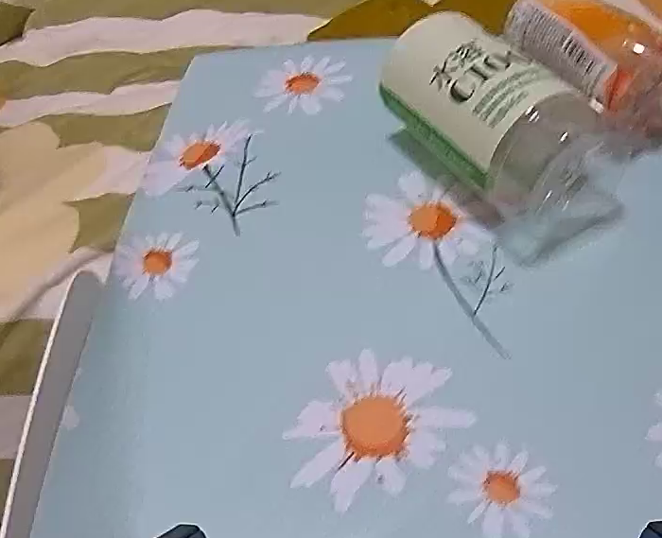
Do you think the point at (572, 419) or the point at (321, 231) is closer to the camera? point at (572, 419)
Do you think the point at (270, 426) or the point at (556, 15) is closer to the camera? point at (270, 426)
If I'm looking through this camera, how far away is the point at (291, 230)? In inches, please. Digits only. 12.5
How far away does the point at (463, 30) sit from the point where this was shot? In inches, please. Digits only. 11.8
